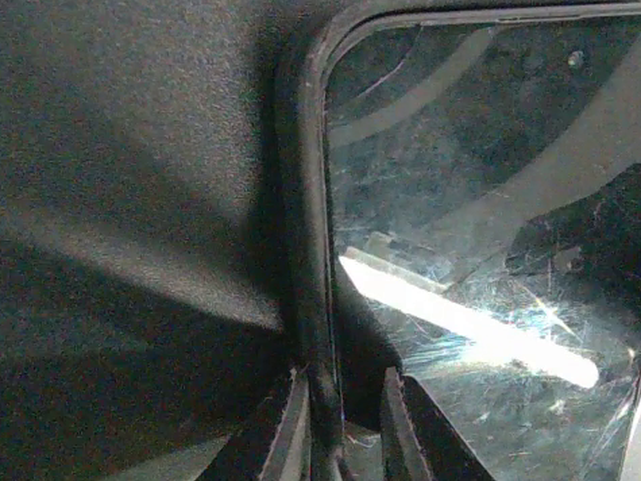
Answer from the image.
range to the point at (362, 316) (cm) = 8.9
the black phone case at pixel (301, 203) camera distance (cm) = 8.0
estimated 3D distance, the dark bench at pixel (72, 54) to the black phone case at pixel (301, 203) (cm) = 3.6
the point at (103, 204) z distance from camera (cm) = 6.9
